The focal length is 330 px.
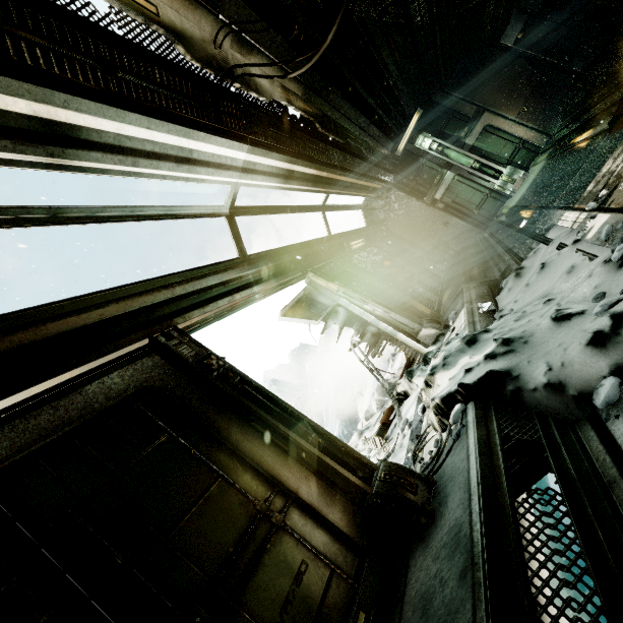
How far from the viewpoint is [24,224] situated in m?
2.38

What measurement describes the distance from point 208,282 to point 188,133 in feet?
5.21

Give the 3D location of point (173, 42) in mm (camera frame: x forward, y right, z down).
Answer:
(3109, -1340, -2615)

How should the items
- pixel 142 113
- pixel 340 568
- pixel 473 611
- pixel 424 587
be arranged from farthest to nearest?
1. pixel 142 113
2. pixel 340 568
3. pixel 424 587
4. pixel 473 611

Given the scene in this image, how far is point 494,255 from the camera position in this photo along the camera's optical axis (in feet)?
27.2

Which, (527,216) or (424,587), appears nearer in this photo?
(424,587)

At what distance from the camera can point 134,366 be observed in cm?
282

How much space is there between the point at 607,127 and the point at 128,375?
8085 mm

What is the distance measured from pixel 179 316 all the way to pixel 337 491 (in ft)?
7.48

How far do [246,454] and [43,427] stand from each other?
1.37 m

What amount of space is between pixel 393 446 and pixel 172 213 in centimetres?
401

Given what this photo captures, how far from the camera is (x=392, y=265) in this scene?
9.98 m

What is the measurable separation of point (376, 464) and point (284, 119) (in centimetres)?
490

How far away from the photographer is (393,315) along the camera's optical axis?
5.92m

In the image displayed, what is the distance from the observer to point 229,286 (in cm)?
423

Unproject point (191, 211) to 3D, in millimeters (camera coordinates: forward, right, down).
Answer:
(3896, -1445, -1204)

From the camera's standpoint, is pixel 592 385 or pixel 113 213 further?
pixel 113 213

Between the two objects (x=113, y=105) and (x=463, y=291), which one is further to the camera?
(x=463, y=291)

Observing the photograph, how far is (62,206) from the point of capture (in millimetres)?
2588

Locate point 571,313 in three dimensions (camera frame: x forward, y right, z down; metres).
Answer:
(2.69, 2.14, 0.01)

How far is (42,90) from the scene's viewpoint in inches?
81.7

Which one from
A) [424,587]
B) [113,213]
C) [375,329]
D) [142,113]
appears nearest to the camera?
[424,587]

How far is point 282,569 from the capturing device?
205cm
